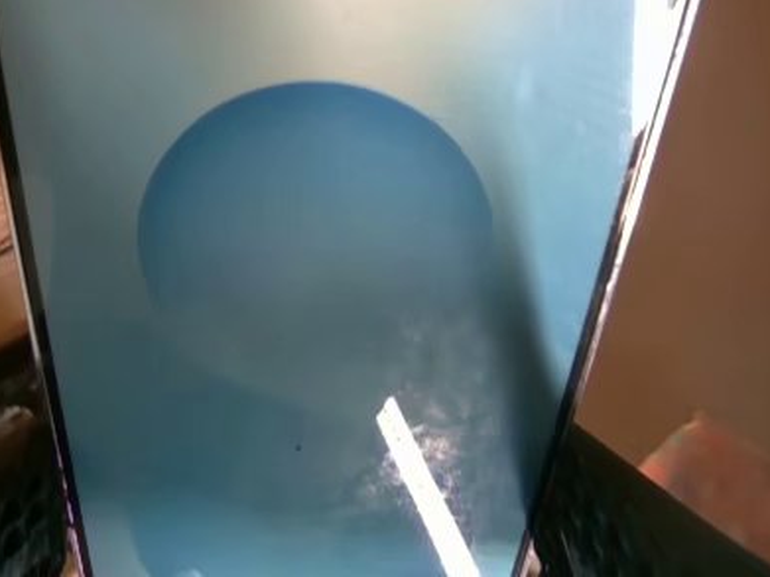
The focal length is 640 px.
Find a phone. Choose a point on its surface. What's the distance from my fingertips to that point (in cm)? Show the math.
Where the fingertips would meet: at (298, 450), depth ≈ 9.5 cm
Phone: at (331, 62), depth ≈ 6.6 cm
Ahead = object depth - fingertip depth = 6.6 - 9.5 = -2.9 cm
Right of the fingertips ≈ 0.4 cm
Down from the fingertips ≈ -5.0 cm
Distance = √(ahead² + right² + down²) = √((-2.9)² + 0.4² + (-5.0)²) = 5.8 cm
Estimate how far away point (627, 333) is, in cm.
86.0
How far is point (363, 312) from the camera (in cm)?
7.9
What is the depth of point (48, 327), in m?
0.083
